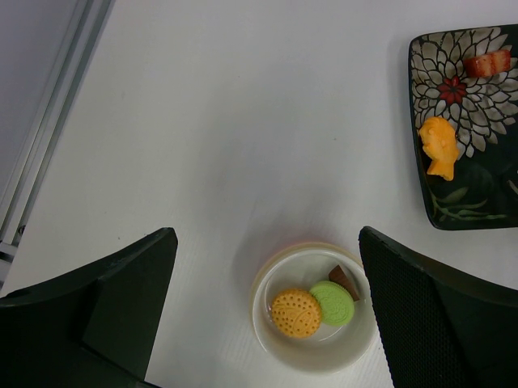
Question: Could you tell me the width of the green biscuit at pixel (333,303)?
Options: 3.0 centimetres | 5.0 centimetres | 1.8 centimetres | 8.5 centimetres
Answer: 3.0 centimetres

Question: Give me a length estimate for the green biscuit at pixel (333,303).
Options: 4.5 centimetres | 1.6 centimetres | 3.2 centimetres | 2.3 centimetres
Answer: 4.5 centimetres

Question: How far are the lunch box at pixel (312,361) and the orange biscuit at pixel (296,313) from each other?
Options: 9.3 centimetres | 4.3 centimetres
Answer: 4.3 centimetres

